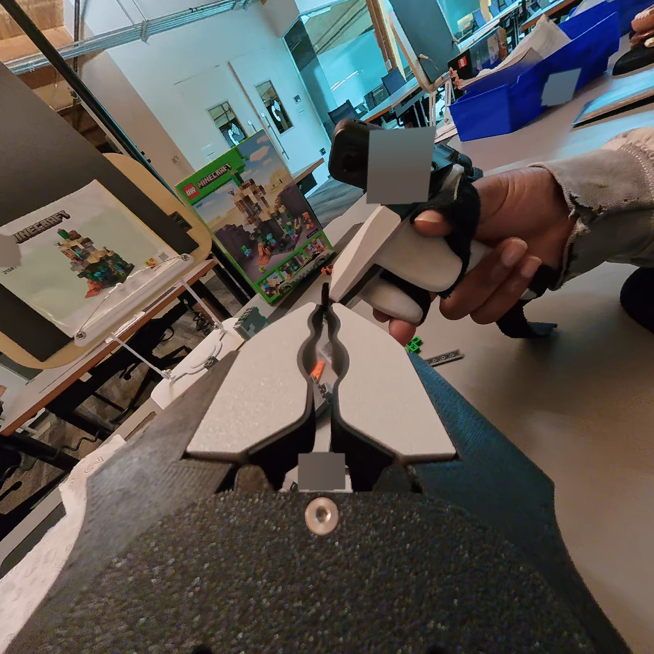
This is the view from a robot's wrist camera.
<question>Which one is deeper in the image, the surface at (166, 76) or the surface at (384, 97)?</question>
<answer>the surface at (384, 97)</answer>
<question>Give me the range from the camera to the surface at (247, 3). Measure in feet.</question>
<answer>14.2 feet</answer>
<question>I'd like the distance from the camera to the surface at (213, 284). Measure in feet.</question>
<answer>13.6 feet</answer>
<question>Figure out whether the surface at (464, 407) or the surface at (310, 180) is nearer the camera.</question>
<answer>the surface at (464, 407)</answer>
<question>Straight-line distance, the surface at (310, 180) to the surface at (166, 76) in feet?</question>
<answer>12.2 feet</answer>
